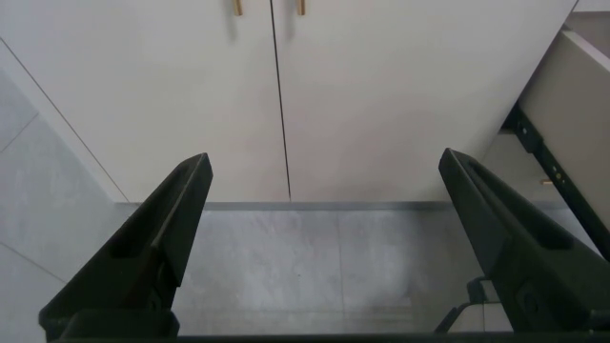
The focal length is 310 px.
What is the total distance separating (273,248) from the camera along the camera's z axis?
76.6 centimetres

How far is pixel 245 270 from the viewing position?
28.79 inches

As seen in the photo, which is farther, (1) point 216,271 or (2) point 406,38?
(1) point 216,271

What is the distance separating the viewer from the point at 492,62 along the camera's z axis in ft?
1.543

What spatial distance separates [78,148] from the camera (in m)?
0.594

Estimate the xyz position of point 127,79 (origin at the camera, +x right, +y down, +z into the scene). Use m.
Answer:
(-0.277, -0.151, 0.487)

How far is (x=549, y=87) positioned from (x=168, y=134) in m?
0.641

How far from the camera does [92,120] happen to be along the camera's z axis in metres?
0.545

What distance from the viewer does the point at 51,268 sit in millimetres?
560

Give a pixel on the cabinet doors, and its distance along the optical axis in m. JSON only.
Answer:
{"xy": [273, 95], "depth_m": 0.512}

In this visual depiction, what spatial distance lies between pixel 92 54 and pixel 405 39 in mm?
455

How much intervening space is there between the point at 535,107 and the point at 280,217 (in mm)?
585

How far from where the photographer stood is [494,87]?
504 millimetres

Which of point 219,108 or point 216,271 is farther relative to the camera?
point 216,271

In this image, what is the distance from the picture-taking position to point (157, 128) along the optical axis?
1.838ft

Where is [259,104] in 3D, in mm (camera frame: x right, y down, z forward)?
(-74, -120, 525)

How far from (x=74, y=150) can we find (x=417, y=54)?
25.19 inches
